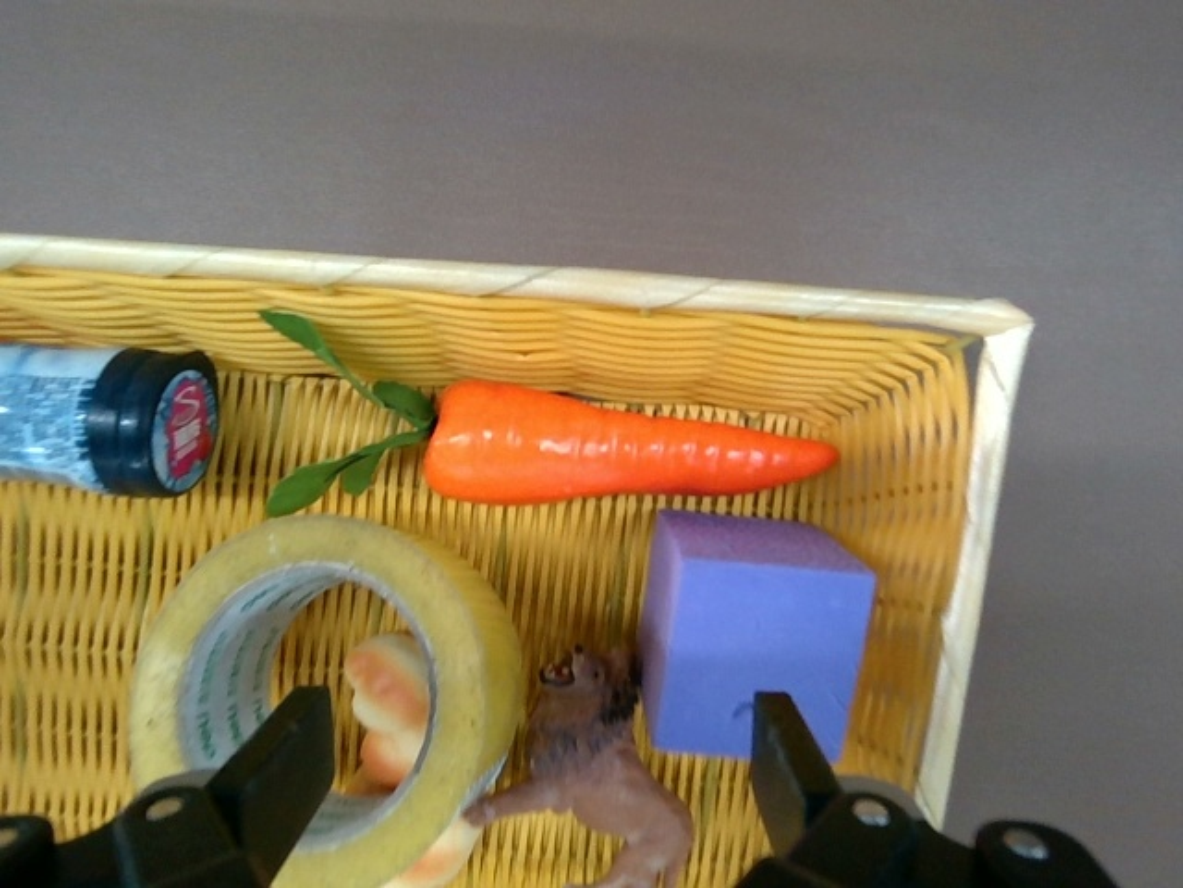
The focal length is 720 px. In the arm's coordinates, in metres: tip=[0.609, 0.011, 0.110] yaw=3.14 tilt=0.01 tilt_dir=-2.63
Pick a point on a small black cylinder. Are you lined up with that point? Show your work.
Small black cylinder: at (132, 422)
Going straight down, the gripper lands at: (562, 571)
Error right in the image ≈ -0.127 m
Error up in the image ≈ 0.063 m
Image right, in the arm's axes = (cos(yaw), sin(yaw)) = (cos(3.14), sin(3.14)) = (-1.000, 0.002)
Image up, in the arm's axes = (-sin(yaw), cos(yaw)) = (-0.002, -1.000)
Move = error right × image right + error up × image up = -0.127 × (-1.000, 0.002) + 0.063 × (-0.002, -1.000) = (0.127, -0.063) m
Goal = tip + move = (0.609, 0.011) + (0.127, -0.063) = (0.736, -0.052) m
Distance to move = √(0.127² + (-0.063)²) = 0.142 m
Lined up (within 0.02 m)? 0.142 ≥ 0.02, so no
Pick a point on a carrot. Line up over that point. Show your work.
Carrot: at (610, 446)
Going straight down, the gripper lands at: (562, 571)
Error right in the image ≈ 0.018 m
Error up in the image ≈ 0.051 m
Image right, in the arm's axes = (cos(yaw), sin(yaw)) = (cos(3.14), sin(3.14)) = (-1.000, 0.002)
Image up, in the arm's axes = (-sin(yaw), cos(yaw)) = (-0.002, -1.000)
Move = error right × image right + error up × image up = 0.018 × (-1.000, 0.002) + 0.051 × (-0.002, -1.000) = (-0.018, -0.051) m
Goal = tip + move = (0.609, 0.011) + (-0.018, -0.051) = (0.591, -0.040) m
Distance to move = √((-0.018)² + (-0.051)²) = 0.054 m
Already lined up (within 0.02 m)? 0.054 ≥ 0.02, so no
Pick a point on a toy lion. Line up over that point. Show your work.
Toy lion: at (603, 759)
Going straight down, the gripper lands at: (562, 571)
Error right in the image ≈ 0.014 m
Error up in the image ≈ -0.060 m
Image right, in the arm's axes = (cos(yaw), sin(yaw)) = (cos(3.14), sin(3.14)) = (-1.000, 0.002)
Image up, in the arm's axes = (-sin(yaw), cos(yaw)) = (-0.002, -1.000)
Move = error right × image right + error up × image up = 0.014 × (-1.000, 0.002) + (-0.060) × (-0.002, -1.000) = (-0.014, 0.060) m
Goal = tip + move = (0.609, 0.011) + (-0.014, 0.060) = (0.595, 0.071) m
Distance to move = √((-0.014)² + 0.060²) = 0.062 m
Already lined up (within 0.02 m)? 0.062 ≥ 0.02, so no
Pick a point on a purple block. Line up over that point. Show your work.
Purple block: at (760, 618)
Going straight down, the gripper lands at: (562, 571)
Error right in the image ≈ 0.061 m
Error up in the image ≈ 0.001 m
Image right, in the arm's axes = (cos(yaw), sin(yaw)) = (cos(3.14), sin(3.14)) = (-1.000, 0.002)
Image up, in the arm's axes = (-sin(yaw), cos(yaw)) = (-0.002, -1.000)
Move = error right × image right + error up × image up = 0.061 × (-1.000, 0.002) + 0.001 × (-0.002, -1.000) = (-0.061, -0.001) m
Goal = tip + move = (0.609, 0.011) + (-0.061, -0.001) = (0.548, 0.010) m
Distance to move = √((-0.061)² + (-0.001)²) = 0.061 m
Already lined up (within 0.02 m)? 0.061 ≥ 0.02, so no
